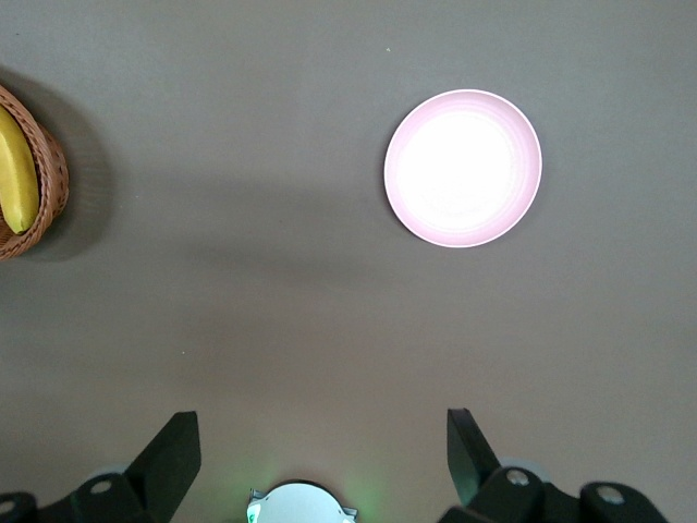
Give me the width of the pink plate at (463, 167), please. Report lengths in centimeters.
Best guess: 20.1 centimeters.
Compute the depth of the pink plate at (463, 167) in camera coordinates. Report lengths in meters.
I'd estimate 0.547 meters.
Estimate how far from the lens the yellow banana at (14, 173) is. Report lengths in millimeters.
541 millimeters, roughly.
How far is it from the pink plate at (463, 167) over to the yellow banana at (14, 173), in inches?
Just about 22.9 inches.
